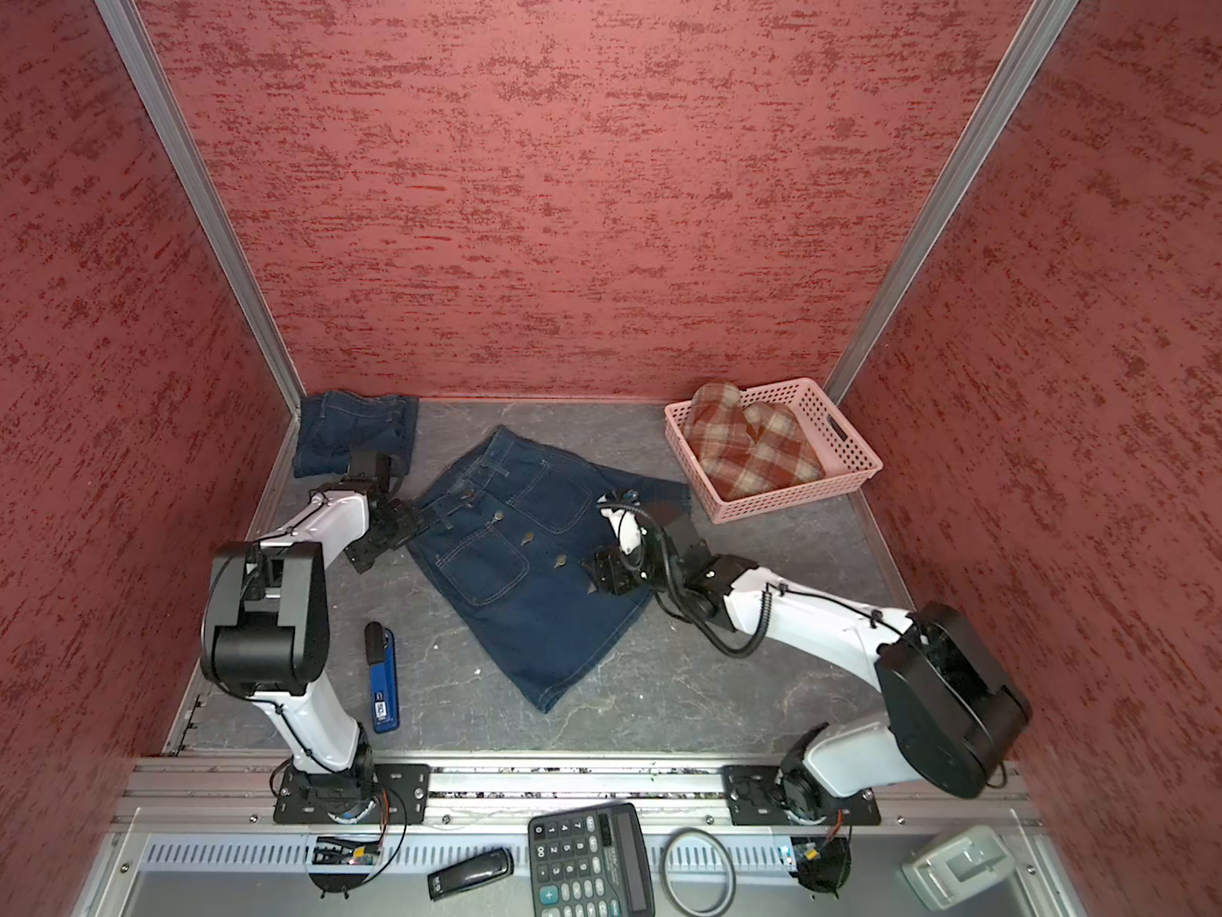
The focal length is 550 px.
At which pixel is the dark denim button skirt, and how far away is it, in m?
(325, 416), 1.135 m
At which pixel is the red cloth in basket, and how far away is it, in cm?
(728, 439), 107.0 cm
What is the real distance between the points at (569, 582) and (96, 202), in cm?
85.6
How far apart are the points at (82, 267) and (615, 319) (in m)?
0.83
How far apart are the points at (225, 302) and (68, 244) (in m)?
0.34
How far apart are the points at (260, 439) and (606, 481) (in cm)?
70.0
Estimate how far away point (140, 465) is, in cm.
77.6
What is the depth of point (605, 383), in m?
1.24
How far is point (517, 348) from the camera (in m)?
1.16
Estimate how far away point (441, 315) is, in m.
1.10
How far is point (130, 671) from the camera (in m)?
0.76
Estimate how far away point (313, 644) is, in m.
0.50
